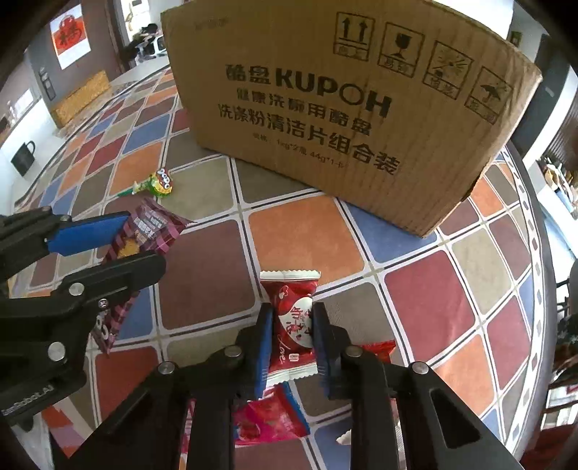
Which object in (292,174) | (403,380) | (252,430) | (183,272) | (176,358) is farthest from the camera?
(292,174)

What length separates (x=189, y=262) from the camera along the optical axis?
0.472 feet

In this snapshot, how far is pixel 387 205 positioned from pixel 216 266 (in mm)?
123

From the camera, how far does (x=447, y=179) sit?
0.315 feet

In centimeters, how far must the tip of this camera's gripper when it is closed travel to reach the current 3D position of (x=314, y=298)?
1.5

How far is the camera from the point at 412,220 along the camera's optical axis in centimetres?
13.9

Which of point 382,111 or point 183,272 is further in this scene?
point 183,272

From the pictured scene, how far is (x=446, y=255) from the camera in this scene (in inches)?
5.82

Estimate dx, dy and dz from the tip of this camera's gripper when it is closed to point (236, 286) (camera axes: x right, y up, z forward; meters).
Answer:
(-0.037, 0.013, 0.008)

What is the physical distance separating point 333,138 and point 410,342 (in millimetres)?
135

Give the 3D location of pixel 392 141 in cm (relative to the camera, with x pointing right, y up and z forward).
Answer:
(5.2, 5.6, 9.9)

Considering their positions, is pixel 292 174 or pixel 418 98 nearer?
pixel 418 98

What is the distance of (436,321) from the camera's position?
12.5cm

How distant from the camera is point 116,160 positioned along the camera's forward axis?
0.204 m

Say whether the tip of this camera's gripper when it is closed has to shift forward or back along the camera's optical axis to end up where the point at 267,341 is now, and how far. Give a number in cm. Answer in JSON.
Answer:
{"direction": "back", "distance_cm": 3.9}

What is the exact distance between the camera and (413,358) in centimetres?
11.5

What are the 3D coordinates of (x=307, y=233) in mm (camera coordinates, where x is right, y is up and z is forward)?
(10, 11, 155)

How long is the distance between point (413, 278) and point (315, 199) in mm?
94

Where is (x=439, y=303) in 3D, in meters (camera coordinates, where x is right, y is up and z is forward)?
(0.105, -0.039, 0.131)

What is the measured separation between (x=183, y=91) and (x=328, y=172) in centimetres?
13.8

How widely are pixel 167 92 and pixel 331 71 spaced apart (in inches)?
15.53

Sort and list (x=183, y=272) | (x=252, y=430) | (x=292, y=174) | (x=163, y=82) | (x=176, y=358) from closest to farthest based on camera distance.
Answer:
1. (x=252, y=430)
2. (x=176, y=358)
3. (x=183, y=272)
4. (x=292, y=174)
5. (x=163, y=82)

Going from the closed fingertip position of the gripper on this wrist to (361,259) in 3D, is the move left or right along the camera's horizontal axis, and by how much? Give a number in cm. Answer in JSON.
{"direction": "right", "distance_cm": 4.5}

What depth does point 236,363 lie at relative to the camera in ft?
0.236

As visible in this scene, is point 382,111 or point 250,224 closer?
point 382,111

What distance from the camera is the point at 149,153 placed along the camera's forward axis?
203mm

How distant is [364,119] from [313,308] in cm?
10.2
